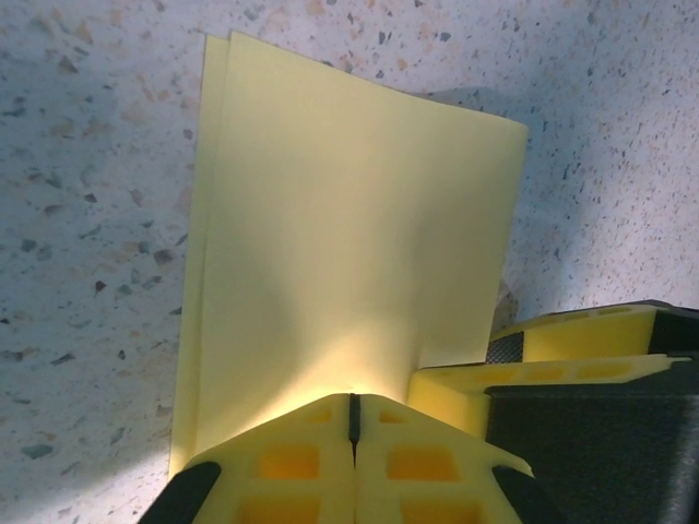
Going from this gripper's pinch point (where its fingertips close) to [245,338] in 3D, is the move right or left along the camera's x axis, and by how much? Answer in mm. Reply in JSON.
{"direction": "left", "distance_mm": 25}

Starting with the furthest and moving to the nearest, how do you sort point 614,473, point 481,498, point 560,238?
1. point 560,238
2. point 614,473
3. point 481,498

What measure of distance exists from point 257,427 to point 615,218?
7.56 inches

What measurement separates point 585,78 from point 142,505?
0.613ft

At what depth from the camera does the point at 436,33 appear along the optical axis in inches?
4.18

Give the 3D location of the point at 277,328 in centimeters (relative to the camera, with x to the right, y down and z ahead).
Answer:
(-1.7, 1.6, 9.9)

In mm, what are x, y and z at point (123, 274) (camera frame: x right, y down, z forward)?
(-41, 2, 77)

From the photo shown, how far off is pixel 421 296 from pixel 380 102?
53mm

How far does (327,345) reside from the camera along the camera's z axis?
0.358 feet

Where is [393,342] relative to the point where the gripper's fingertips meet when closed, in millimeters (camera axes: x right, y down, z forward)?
(11, -11, 27)

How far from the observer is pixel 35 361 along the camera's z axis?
7.2 cm

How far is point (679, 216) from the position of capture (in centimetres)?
25.0

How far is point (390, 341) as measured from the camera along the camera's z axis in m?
0.120

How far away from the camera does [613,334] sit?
0.440 feet

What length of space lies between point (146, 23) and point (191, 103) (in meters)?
0.014

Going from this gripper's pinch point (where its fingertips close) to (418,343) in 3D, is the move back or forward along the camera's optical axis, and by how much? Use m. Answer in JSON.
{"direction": "forward", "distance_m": 0.031}

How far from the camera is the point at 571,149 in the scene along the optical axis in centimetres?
15.8

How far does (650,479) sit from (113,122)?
110 millimetres

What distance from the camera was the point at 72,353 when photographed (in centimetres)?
7.5

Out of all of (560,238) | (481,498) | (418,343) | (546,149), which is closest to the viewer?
(481,498)

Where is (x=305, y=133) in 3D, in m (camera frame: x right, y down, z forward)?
(-0.010, -0.027, 0.091)

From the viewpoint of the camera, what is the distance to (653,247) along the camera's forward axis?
0.236 metres

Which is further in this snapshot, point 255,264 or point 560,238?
point 560,238

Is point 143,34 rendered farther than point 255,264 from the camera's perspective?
No

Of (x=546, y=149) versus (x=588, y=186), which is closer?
(x=546, y=149)

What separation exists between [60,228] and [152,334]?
0.083 ft

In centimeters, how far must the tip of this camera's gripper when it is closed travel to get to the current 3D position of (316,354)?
2.1
